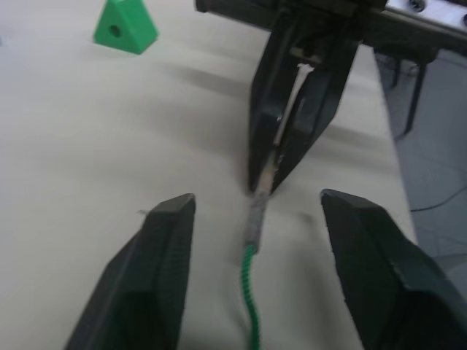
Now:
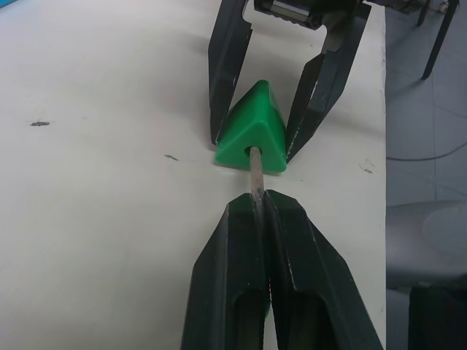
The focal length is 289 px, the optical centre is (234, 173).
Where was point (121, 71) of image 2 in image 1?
[101, 112]
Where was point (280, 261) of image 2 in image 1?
on the gripper
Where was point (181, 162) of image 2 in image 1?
moved
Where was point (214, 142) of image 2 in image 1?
moved
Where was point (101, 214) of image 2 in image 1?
[54, 286]
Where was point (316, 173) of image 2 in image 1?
hidden
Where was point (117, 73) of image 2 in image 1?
[96, 115]
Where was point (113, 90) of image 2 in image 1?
[89, 132]
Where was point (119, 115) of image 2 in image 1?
[93, 159]
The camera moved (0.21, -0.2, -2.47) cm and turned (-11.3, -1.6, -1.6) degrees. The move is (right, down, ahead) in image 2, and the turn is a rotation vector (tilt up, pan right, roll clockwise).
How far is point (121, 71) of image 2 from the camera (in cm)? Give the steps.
Same point in image 1: (101, 112)
Lens distortion: small
Without the rotation = (101, 112) rotated by (11.3, 1.6, 1.6) degrees = (105, 46)
Parallax in y = 46 − 71 = -25 px
Pixels from centre = 46 − 173 = -127 px
Depth = (focal length × move down − pixels from centre × move ahead) ÷ parallax = (289 × (-0.2) − (-127) × (-2.47)) ÷ (-25) = (-57.8 − 313.69) ÷ (-25) = -371.49 ÷ (-25) = 14.9 cm
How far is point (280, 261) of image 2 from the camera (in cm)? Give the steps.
Same point in image 1: it moves with the camera, so can't triangulate
Depth ≈ 6.6 cm
